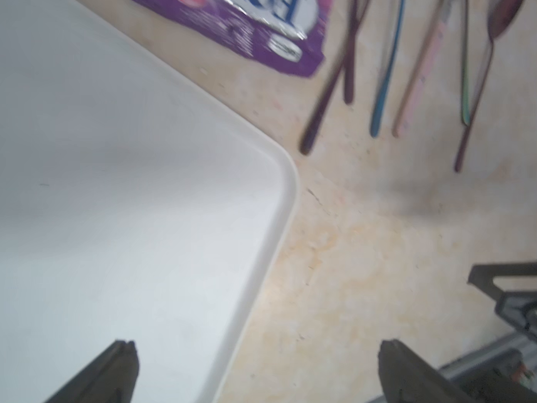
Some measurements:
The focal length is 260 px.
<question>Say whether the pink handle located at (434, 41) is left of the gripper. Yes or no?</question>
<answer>no</answer>
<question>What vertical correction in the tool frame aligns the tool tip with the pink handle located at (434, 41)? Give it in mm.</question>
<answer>up: 100 mm</answer>
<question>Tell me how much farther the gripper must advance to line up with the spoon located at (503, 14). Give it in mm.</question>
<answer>approx. 285 mm</answer>
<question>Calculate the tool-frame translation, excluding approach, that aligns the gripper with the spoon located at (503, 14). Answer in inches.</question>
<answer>right: 11.5 in, up: 5.0 in</answer>
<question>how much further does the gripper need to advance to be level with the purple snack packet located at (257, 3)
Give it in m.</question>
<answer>approx. 0.125 m</answer>
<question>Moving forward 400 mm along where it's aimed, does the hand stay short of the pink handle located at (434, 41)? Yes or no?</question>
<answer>no</answer>
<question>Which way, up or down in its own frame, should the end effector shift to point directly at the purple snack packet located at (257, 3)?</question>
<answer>up</answer>
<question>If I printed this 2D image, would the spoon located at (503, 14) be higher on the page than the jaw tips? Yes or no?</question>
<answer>yes</answer>
